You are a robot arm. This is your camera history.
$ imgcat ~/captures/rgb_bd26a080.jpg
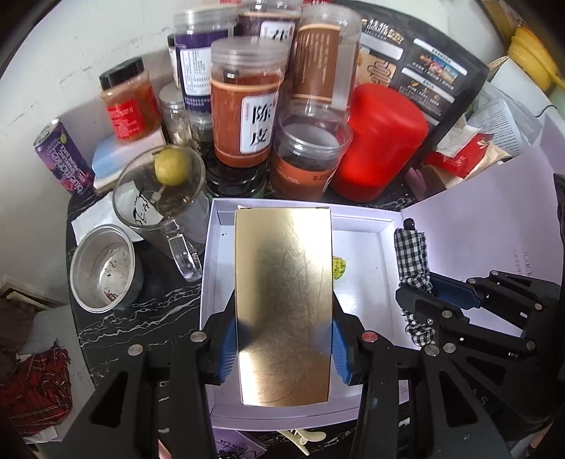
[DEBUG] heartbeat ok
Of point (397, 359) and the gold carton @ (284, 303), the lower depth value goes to point (397, 359).
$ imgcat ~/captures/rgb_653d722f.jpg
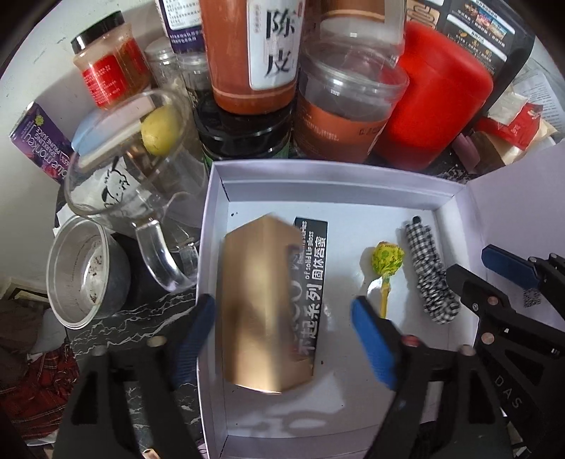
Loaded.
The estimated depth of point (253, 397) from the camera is 14.0 centimetres.
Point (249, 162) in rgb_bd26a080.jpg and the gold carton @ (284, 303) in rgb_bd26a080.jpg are 15.1 centimetres apart.
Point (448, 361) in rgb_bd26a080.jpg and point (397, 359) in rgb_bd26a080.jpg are 2.2 centimetres apart.
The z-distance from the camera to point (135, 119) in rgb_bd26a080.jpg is 19.1 centimetres.
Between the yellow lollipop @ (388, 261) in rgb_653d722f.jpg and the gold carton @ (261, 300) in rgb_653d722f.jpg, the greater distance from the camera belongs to the yellow lollipop.
